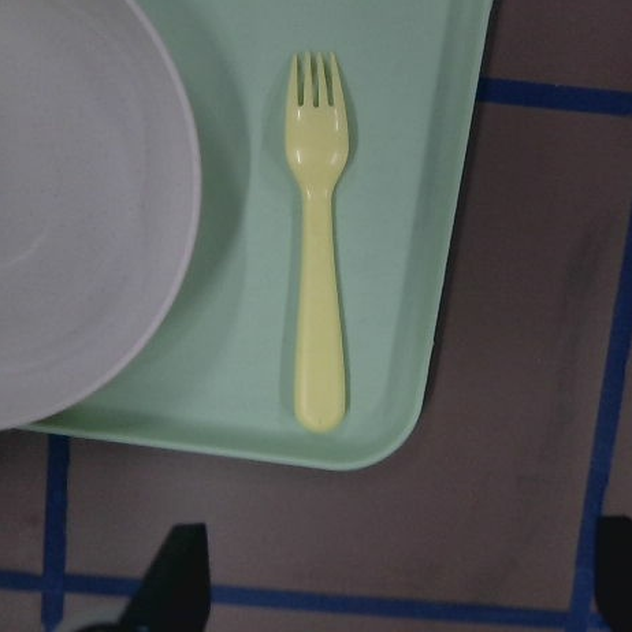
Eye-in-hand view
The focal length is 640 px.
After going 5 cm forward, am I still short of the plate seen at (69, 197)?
Yep
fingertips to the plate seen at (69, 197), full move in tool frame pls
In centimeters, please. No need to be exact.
Left by 13 cm, up by 9 cm, forward by 12 cm
